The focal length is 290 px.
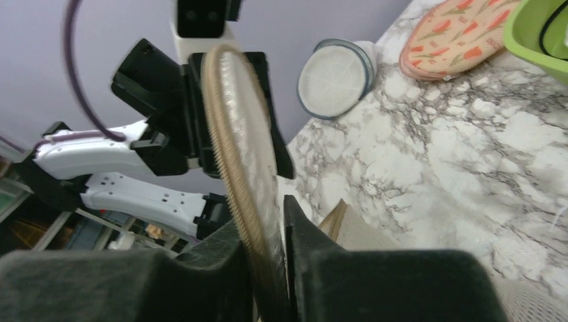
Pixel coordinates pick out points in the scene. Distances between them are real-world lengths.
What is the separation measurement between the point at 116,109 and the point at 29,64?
176mm

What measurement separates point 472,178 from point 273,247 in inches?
12.37

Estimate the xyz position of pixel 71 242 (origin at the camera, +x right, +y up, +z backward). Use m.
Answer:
(-1.622, -0.599, -2.167)

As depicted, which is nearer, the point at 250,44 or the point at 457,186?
the point at 457,186

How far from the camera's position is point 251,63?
0.803 feet

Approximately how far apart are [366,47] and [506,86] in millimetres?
307

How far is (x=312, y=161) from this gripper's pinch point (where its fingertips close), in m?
0.47

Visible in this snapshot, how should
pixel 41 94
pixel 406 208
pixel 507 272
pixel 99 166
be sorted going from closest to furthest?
pixel 507 272
pixel 406 208
pixel 99 166
pixel 41 94

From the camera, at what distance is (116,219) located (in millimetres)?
2386

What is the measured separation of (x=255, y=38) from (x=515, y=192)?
58.8 centimetres

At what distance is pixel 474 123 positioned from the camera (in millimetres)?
357

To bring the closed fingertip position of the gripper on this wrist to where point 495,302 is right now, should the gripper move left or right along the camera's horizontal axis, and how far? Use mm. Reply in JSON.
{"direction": "right", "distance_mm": 29}

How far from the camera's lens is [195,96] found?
238 mm

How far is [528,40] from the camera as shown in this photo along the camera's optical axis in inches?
11.55

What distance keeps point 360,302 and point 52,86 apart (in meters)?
0.81

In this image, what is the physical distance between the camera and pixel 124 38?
2.048ft

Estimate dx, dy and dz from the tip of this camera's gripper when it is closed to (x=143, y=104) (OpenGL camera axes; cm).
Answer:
(-14.6, 8.1, -15.9)

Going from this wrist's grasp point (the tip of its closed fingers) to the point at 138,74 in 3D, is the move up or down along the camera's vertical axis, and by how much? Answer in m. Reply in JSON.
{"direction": "up", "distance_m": 0.105}

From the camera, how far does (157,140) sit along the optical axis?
350 mm

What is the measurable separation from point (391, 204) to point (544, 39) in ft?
0.80

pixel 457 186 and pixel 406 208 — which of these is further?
pixel 406 208

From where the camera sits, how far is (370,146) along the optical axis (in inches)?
19.39

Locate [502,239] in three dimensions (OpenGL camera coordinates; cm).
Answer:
(20.2, -7.1, -26.8)

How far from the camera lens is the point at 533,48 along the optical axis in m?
0.29

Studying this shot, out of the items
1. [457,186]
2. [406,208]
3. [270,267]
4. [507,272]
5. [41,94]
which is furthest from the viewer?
[41,94]

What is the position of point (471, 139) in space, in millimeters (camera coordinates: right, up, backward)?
(225, 28, -348)
